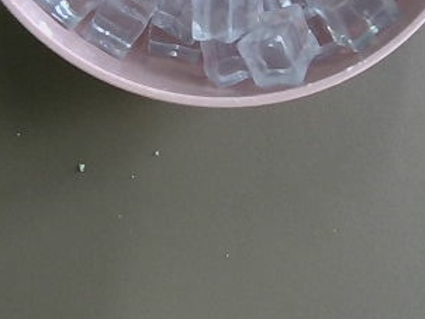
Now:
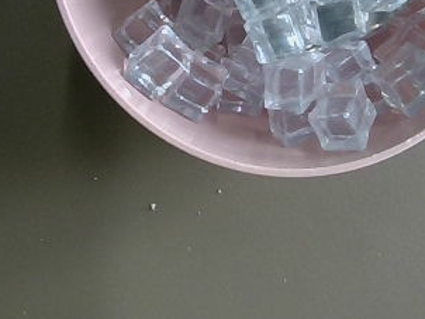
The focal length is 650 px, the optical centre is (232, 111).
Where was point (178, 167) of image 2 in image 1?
[112, 125]
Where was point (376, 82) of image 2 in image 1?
[321, 14]
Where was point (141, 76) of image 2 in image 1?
[58, 3]
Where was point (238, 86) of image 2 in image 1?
[169, 21]
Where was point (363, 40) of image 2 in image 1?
out of view
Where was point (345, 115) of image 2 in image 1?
[277, 39]
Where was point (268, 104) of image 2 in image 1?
[196, 35]
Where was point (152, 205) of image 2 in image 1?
[81, 166]
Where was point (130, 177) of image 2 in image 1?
[58, 135]
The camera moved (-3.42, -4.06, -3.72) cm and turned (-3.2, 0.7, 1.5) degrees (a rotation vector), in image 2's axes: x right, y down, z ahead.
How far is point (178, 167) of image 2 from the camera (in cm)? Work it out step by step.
Same point in image 1: (112, 125)
Lens distortion: small
With the camera's turn undone = (112, 125) rotated by (3.2, -0.7, -1.5) degrees = (104, 92)
Shift in y = 92 - 167 = -75 px
Pixels from centre = 92 - 111 = -19 px
Depth = (focal length * move down - pixels from centre * move ahead) / shift = (650 * (-4.06) - (-19) * (-3.72)) / (-75) = (-2639 - 70.68) / (-75) = -2709.68 / (-75) = 36.1 cm
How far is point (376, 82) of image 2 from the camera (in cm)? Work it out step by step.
Same point in image 1: (321, 14)
Lens distortion: small
With the camera's turn undone = (321, 14) rotated by (3.2, -0.7, -1.5) degrees = (311, -25)
Shift in y = -25 - 82 = -107 px
Pixels from centre = -25 - 111 = -136 px
Depth = (focal length * move down - pixels from centre * move ahead) / shift = (650 * (-4.06) - (-136) * (-3.72)) / (-107) = (-2639 - 505.92) / (-107) = -3144.92 / (-107) = 29.4 cm
